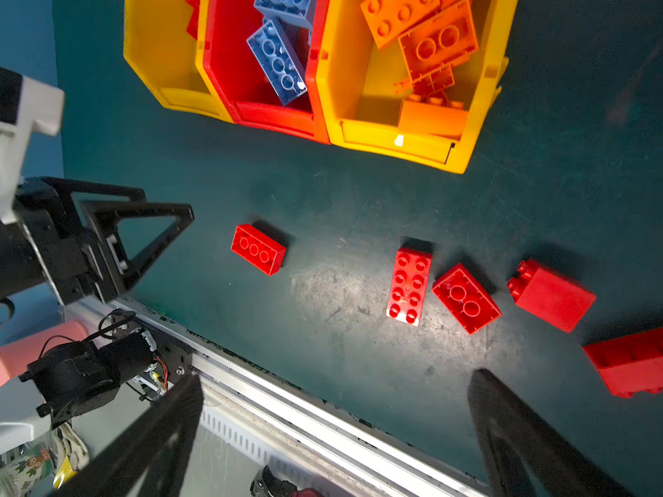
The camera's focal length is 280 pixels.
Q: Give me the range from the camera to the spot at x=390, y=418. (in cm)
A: about 32.1 centimetres
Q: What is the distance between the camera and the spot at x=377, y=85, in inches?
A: about 10.2 inches
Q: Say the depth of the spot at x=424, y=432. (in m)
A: about 0.308 metres
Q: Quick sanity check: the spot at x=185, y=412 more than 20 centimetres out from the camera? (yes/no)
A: no
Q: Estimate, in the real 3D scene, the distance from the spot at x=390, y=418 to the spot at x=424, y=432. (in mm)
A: about 36 millimetres
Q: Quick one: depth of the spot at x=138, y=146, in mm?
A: about 413 millimetres
